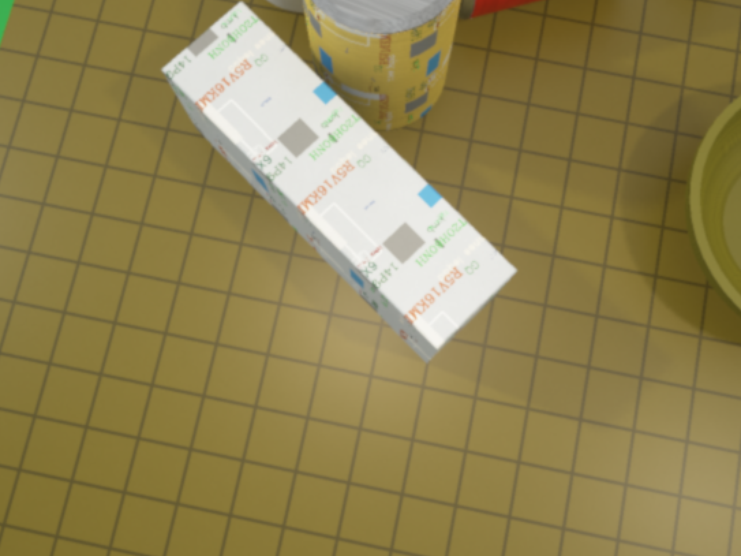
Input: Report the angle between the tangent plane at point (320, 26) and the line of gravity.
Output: approx. 0 degrees
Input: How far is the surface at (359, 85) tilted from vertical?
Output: approx. 0 degrees
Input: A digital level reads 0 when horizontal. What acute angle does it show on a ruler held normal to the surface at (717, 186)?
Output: approx. 55 degrees
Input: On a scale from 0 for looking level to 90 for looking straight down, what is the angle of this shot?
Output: approx. 78 degrees
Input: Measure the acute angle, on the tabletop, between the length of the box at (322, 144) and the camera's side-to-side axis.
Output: approx. 46 degrees
